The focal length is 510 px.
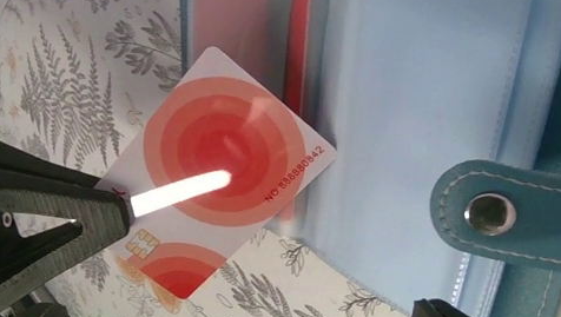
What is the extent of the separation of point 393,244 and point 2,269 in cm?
13.8

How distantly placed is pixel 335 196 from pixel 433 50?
0.185 feet

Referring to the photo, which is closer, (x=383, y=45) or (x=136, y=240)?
(x=383, y=45)

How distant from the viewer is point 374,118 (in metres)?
0.149

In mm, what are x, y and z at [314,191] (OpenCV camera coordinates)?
(11, 11, 173)

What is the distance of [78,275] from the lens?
0.379 metres

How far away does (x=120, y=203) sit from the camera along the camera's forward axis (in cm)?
17.3

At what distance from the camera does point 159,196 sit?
0.172m

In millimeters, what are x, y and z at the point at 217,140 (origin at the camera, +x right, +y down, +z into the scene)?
(-20, -6, 160)

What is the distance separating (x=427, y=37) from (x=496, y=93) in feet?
0.074

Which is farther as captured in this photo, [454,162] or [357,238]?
[357,238]

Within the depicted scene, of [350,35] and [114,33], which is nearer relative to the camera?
[350,35]

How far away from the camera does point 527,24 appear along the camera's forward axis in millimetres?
115

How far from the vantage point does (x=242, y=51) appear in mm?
181

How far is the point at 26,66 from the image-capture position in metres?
0.363

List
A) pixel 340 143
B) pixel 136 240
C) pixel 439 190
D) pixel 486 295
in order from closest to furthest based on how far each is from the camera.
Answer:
pixel 439 190
pixel 486 295
pixel 340 143
pixel 136 240

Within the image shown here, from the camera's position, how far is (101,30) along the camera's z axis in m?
0.274

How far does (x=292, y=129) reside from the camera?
157mm

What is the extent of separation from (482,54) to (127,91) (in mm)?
195

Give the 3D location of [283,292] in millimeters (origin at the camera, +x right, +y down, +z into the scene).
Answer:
(1, 56, 215)

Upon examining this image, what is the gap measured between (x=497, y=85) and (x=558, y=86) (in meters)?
0.012

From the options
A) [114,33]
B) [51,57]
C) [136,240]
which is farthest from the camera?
[51,57]

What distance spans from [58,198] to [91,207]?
0.038 ft
